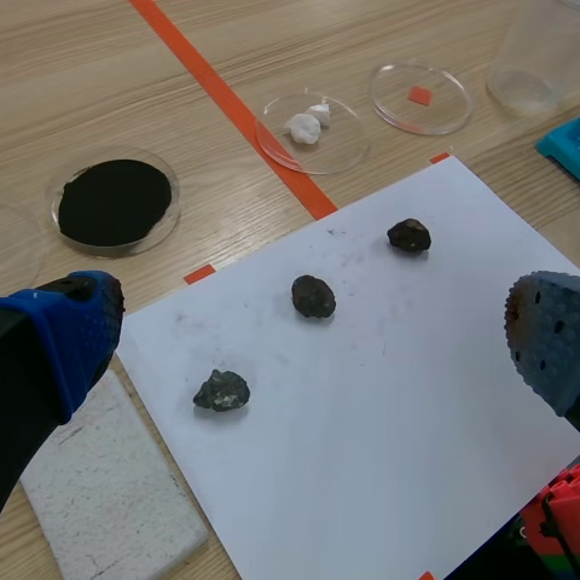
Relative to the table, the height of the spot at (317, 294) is 1.7 cm.
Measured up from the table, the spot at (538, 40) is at 5.7 cm.
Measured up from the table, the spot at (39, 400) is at 17.3 cm.
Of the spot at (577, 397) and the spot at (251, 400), the spot at (251, 400) is lower.
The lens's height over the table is 26.0 cm.
